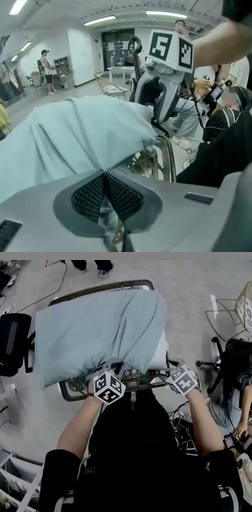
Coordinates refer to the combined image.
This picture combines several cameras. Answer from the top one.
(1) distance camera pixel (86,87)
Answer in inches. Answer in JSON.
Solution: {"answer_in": 120}
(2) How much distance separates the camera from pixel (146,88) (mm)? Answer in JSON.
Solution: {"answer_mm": 231}
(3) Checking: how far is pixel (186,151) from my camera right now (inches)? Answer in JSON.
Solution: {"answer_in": 44}
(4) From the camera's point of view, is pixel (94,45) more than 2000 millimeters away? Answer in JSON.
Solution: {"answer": true}
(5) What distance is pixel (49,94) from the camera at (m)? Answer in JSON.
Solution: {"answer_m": 2.54}
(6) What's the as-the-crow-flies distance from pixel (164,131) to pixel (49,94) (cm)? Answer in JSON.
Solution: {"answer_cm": 391}
